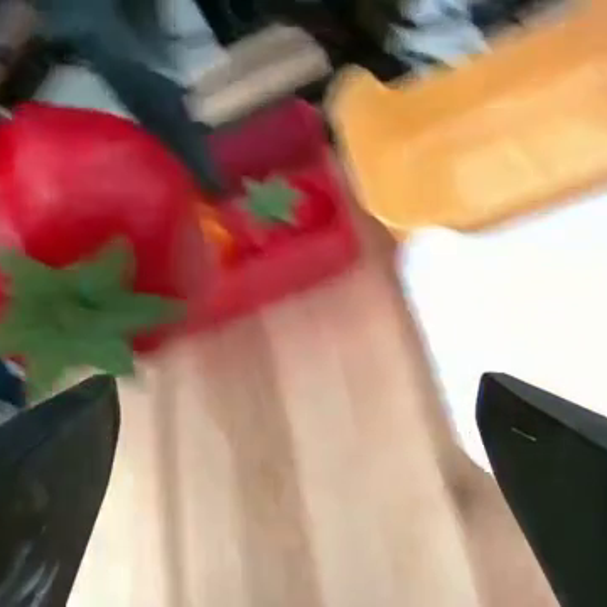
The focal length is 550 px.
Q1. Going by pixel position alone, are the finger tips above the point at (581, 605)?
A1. yes

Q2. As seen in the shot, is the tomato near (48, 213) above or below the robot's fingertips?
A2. above

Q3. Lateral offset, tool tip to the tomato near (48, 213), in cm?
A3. left: 4.9 cm

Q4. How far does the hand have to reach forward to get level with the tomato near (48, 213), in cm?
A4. 1.0 cm

